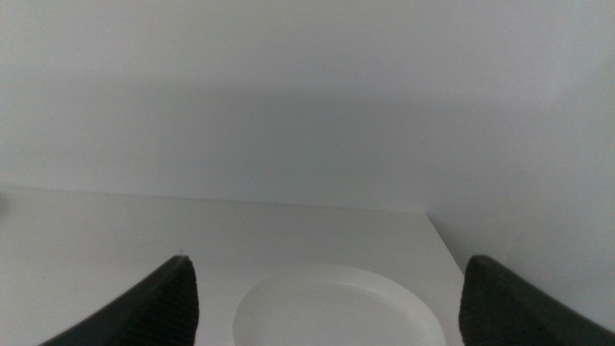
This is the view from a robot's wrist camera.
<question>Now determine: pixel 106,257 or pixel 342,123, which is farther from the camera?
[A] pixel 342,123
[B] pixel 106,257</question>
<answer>[A]</answer>
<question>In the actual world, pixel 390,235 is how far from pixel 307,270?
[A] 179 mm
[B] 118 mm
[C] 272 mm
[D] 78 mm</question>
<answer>[A]</answer>
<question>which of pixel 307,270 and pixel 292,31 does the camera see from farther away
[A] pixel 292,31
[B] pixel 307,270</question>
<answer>[A]</answer>
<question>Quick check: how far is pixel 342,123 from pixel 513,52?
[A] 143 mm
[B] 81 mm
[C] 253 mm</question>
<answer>[C]</answer>
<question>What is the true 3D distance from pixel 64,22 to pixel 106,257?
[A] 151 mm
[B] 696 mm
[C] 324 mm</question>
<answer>[C]</answer>
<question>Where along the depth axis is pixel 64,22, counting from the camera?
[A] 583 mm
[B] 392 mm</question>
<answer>[A]</answer>
